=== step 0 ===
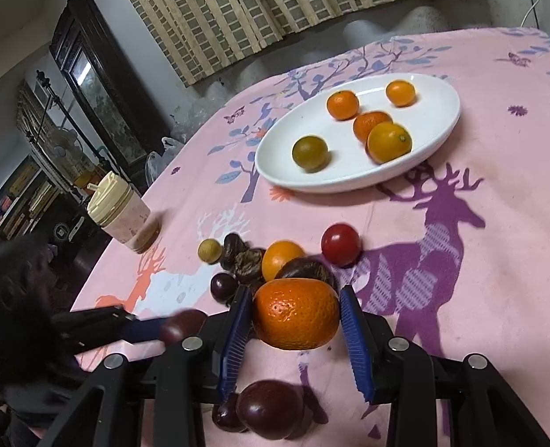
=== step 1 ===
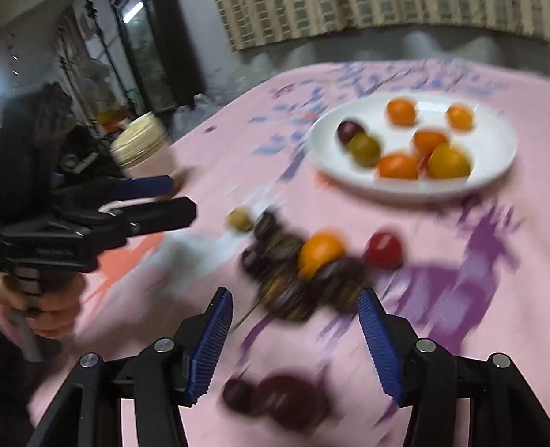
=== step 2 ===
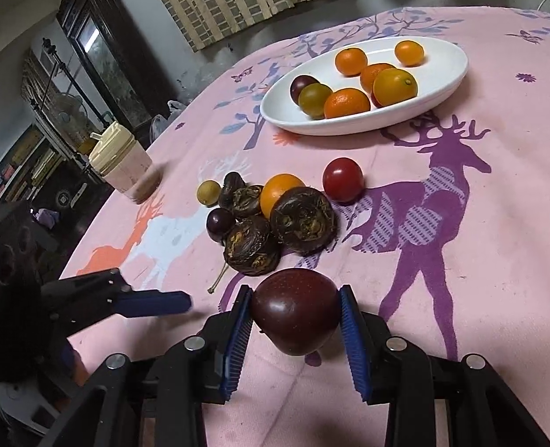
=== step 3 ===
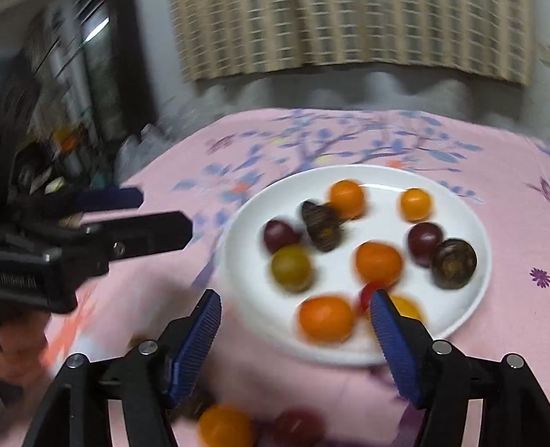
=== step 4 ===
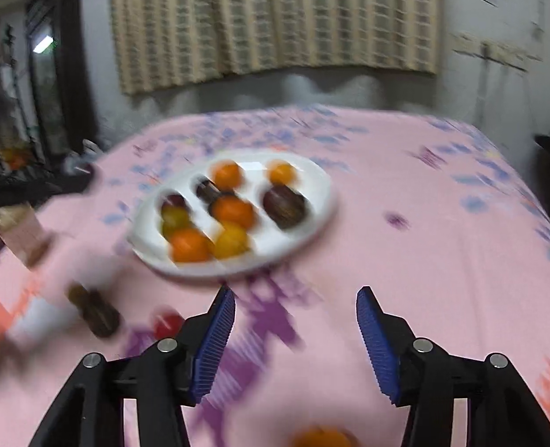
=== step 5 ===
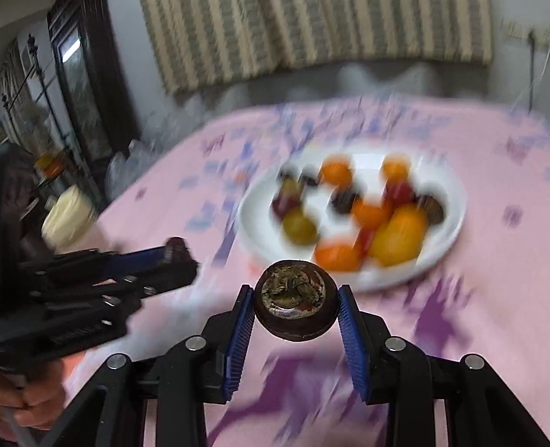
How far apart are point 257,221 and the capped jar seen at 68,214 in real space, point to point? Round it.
25 cm

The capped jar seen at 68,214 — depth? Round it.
28 cm

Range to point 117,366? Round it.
6 cm

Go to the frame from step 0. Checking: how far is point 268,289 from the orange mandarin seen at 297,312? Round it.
2 cm

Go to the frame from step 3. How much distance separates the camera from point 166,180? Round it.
46 cm

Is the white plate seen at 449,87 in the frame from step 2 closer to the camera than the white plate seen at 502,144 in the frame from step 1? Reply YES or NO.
YES

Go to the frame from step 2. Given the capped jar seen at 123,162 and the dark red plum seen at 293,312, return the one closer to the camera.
the dark red plum

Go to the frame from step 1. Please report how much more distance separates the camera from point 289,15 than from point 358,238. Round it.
61 cm

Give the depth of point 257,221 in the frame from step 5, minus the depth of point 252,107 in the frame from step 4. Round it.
-78 cm

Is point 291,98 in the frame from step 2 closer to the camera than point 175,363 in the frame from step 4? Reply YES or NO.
NO

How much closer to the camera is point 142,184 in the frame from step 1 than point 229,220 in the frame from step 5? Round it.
14 cm

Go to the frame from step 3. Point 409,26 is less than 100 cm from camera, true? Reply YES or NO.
YES

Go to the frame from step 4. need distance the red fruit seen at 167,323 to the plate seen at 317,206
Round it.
19 cm

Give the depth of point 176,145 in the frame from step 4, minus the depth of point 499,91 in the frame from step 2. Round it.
37 cm

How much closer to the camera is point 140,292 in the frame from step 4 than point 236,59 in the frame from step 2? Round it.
96 cm

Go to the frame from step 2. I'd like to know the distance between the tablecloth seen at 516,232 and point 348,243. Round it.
11 cm

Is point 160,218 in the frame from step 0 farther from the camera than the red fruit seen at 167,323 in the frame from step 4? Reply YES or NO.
YES

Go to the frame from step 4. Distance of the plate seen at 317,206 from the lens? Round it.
30 cm

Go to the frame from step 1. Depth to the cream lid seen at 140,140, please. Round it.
33 cm

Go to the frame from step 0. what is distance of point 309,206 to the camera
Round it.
27 cm

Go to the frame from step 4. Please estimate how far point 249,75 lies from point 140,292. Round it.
101 cm

